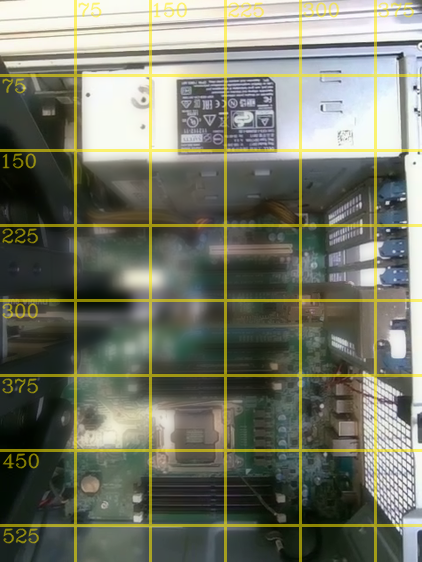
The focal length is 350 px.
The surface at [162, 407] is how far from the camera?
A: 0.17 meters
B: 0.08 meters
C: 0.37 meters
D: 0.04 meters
C
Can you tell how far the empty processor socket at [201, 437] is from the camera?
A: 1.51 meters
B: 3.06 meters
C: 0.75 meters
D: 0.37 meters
D
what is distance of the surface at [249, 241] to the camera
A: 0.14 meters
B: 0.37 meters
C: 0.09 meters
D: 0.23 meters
B
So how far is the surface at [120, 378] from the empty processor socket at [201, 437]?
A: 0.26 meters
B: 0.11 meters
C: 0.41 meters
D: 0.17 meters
B
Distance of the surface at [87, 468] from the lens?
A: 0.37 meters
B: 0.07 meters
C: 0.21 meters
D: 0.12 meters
A
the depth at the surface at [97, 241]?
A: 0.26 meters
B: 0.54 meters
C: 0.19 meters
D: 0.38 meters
D
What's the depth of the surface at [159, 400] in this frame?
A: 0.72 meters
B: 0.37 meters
B
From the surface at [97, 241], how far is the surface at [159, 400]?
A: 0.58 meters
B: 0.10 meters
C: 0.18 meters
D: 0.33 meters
C
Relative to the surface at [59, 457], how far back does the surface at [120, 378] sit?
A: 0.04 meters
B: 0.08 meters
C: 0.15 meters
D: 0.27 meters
D
